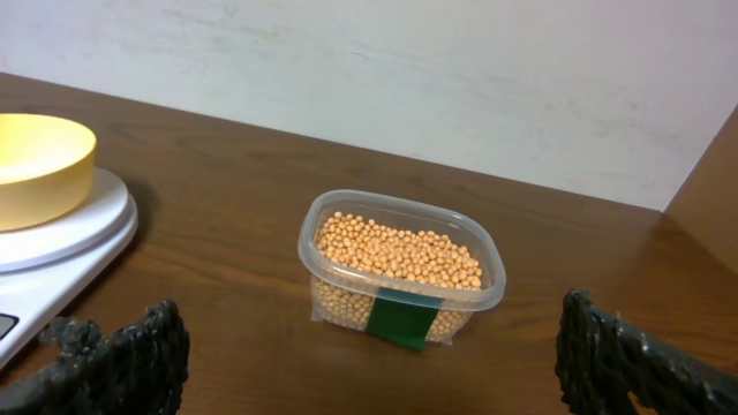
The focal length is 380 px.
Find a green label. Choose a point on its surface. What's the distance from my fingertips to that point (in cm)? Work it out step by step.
Where the fingertips would meet: at (364, 343), depth ≈ 9.5 cm
Green label: at (400, 321), depth ≈ 27.7 cm
Forward = object depth - fingertip depth = 27.7 - 9.5 = 18.2 cm
Right of the fingertips ≈ 2.6 cm
Down from the fingertips ≈ 5.1 cm
Straight-line distance = sqrt(forward^2 + right^2 + down^2) = sqrt(18.2^2 + 2.6^2 + 5.1^2) = 19.1 cm
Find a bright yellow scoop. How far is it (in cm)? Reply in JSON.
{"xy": [47, 143], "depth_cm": 31.5}
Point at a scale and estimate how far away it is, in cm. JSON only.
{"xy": [58, 253], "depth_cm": 26.3}
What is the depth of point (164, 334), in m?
0.086
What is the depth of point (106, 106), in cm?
55.9
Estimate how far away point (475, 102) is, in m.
0.582
